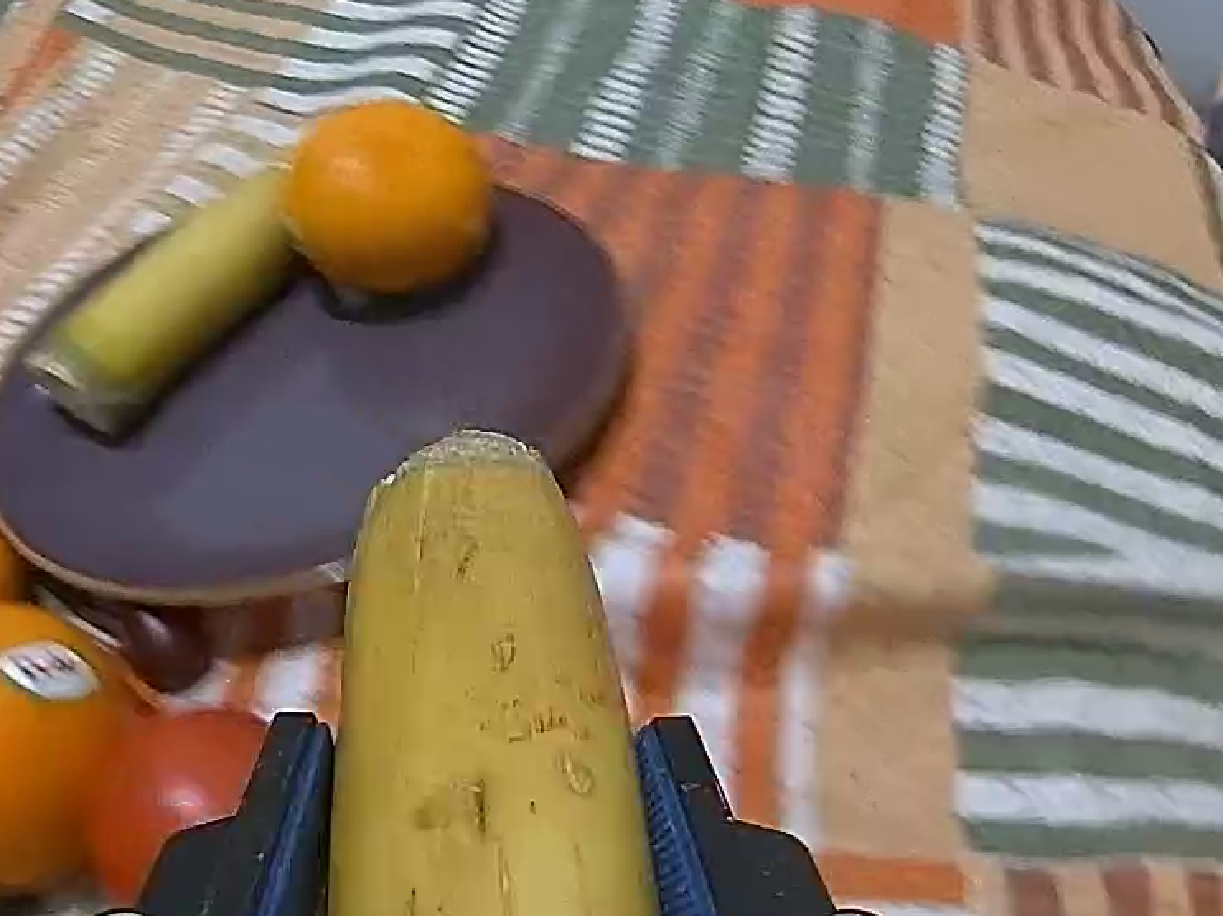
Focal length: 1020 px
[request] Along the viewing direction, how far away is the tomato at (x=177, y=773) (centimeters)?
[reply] I'd estimate 17.2 cm.
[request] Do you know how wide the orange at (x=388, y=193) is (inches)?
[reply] It's about 2.4 in across.
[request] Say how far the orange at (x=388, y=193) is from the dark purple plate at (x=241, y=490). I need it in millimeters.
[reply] Estimated: 96 mm.
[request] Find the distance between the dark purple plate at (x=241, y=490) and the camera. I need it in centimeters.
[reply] Maybe 27.0 cm.
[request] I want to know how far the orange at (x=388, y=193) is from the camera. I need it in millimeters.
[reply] That's 288 mm.
